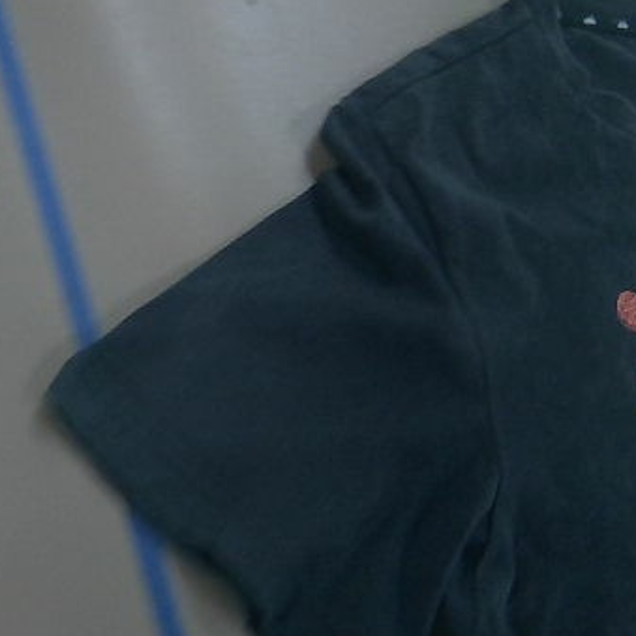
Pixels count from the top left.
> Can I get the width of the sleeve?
15.6 centimetres.
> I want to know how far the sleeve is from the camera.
35.9 centimetres.
